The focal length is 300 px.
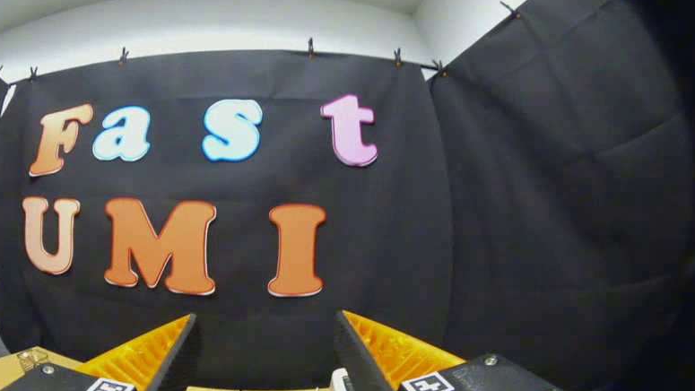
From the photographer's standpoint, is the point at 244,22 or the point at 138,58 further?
the point at 244,22

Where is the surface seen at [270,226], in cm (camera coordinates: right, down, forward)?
(-20.9, 9.8, 76.5)

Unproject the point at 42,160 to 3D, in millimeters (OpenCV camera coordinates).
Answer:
(-989, -135, 539)

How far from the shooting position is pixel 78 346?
20.05 inches

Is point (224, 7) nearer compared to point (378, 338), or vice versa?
point (378, 338)

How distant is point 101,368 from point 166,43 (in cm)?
193.4

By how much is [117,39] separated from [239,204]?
1.677m

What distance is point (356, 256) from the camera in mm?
829

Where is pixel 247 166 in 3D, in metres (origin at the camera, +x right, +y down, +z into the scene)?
(-0.278, -0.093, 0.763)

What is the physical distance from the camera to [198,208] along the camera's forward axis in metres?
0.703

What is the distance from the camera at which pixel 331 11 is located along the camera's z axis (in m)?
1.739

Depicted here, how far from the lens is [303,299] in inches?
30.13

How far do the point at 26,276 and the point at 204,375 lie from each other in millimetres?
756

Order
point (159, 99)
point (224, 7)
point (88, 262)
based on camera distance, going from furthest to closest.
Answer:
point (224, 7)
point (159, 99)
point (88, 262)

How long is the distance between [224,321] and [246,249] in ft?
0.829

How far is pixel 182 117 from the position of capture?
0.727m

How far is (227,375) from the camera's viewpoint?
66.3cm

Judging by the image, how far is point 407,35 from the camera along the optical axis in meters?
1.922

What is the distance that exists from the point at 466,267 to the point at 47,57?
272.0cm

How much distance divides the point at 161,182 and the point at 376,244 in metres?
0.659

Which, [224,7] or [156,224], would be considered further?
[224,7]

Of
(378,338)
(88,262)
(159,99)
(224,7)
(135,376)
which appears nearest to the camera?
(135,376)

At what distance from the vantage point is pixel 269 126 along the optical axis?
805 millimetres
